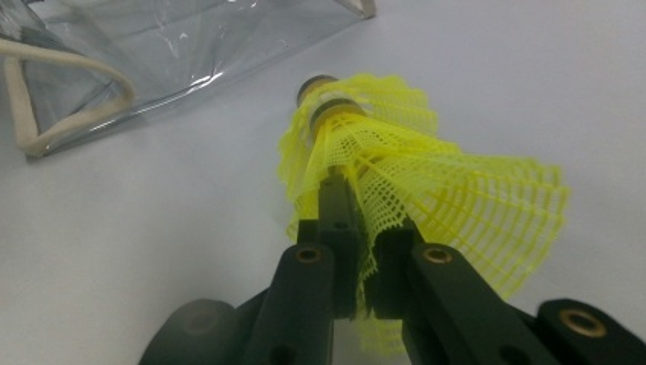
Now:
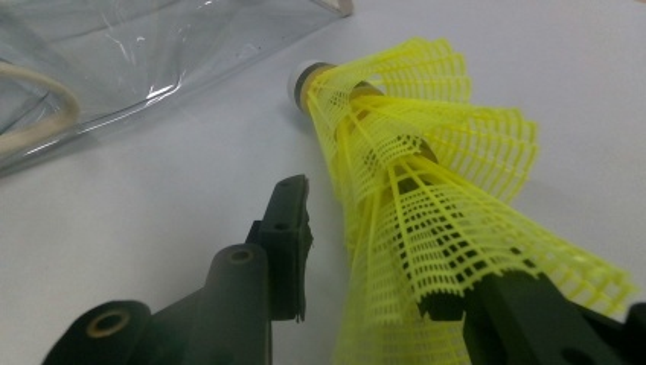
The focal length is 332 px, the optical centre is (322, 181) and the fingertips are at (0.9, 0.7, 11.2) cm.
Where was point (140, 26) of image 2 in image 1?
[186, 25]
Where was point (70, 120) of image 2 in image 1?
[127, 104]
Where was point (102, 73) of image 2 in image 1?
[153, 65]
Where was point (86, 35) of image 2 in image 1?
[142, 33]
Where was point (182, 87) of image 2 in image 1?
[216, 78]
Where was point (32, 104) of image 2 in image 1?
[99, 89]
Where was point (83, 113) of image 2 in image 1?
[136, 98]
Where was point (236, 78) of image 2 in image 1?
[263, 72]
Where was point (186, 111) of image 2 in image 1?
[219, 100]
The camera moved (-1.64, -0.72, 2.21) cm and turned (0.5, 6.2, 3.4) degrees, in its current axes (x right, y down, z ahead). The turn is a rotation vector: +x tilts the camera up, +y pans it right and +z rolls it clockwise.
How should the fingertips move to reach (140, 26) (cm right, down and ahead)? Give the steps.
Match in image 1: (186, 25)
Lens distortion: small
Corrected for the turn = (186, 25) rotated by (-0.5, -6.2, -3.4) degrees = (133, 30)
Parallax in x = 133 - 140 = -7 px, too small to triangulate
Estimated depth ≈ 23.5 cm
Right of the camera ≈ -13.0 cm
Down from the camera ≈ -11.1 cm
Offset = (right, down, depth) - fingertips = (-13.0, -11.1, 23.5) - (0.9, 0.7, 11.2) = (-13.9, -11.8, 12.3) cm
Between the fingers? no
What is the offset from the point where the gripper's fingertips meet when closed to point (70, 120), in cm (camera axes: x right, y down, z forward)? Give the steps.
Match in image 1: (127, 104)
Lens distortion: small
Corrected for the turn = (127, 104) rotated by (-0.5, -6.2, -3.4) degrees = (71, 115)
Parallax in y = 115 - 120 = -5 px, too small to triangulate
Estimated depth ≈ 16.0 cm
Right of the camera ≈ -12.3 cm
Down from the camera ≈ -3.0 cm
Offset = (right, down, depth) - fingertips = (-12.3, -3.0, 16.0) - (0.9, 0.7, 11.2) = (-13.2, -3.7, 4.8) cm
Between the fingers? no
